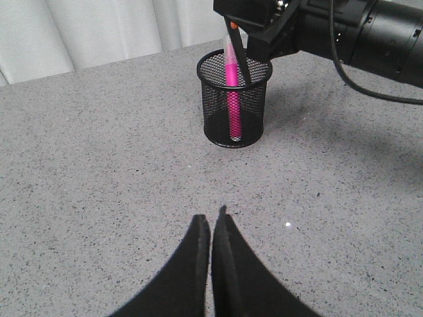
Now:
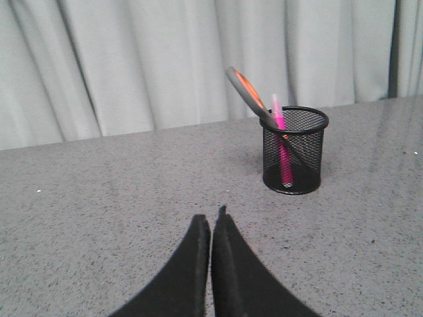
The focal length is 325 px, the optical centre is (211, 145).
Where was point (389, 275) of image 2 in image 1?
[334, 231]
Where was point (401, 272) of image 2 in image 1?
[344, 226]
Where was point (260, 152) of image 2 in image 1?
[201, 94]
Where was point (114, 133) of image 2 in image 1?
[23, 78]
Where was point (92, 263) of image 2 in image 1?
[27, 261]
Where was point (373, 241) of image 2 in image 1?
[318, 194]
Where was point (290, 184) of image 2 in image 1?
[236, 138]
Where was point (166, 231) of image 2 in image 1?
[107, 210]
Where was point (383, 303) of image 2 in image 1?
[329, 263]
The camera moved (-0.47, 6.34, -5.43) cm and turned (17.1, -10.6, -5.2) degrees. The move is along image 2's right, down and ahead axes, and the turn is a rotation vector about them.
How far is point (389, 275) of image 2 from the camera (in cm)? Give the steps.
In image 1: (334, 231)
Lens distortion: small
With the camera's turn undone = (334, 231) rotated by (-17.1, 10.6, 5.2) degrees = (420, 382)
Parallax in y = 382 - 275 = 107 px
Pixels from centre = 382 - 145 = 237 px
Depth = (focal length × move down - pixels from centre × move ahead) / parallax = (325 × 6.34 - 237 × (-5.43)) / 107 = (2060.5 - (-1286.91)) / 107 = 3347.41 / 107 = 31.3 cm
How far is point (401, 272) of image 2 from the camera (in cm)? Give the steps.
In image 1: (344, 226)
Lens distortion: small
With the camera's turn undone = (344, 226) rotated by (-17.1, 10.6, 5.2) degrees = (433, 377)
Parallax in y = 377 - 272 = 105 px
Pixels from centre = 377 - 145 = 232 px
Depth = (focal length × move down - pixels from centre × move ahead) / parallax = (325 × 6.34 - 232 × (-5.43)) / 105 = (2060.5 - (-1259.76)) / 105 = 3320.26 / 105 = 31.6 cm
